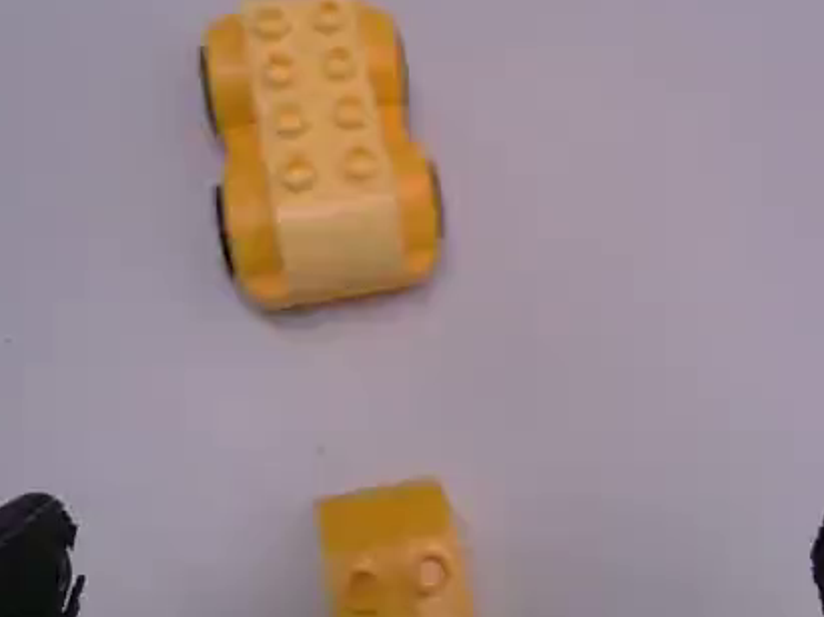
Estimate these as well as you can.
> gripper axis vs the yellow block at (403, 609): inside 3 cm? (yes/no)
no
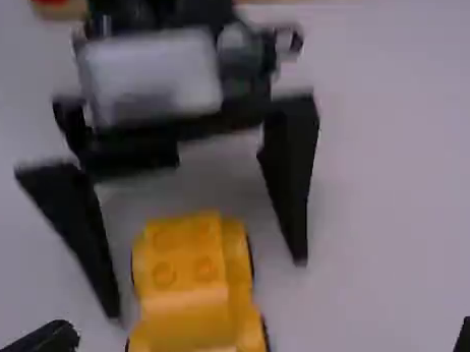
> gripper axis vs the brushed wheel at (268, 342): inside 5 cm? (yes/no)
no
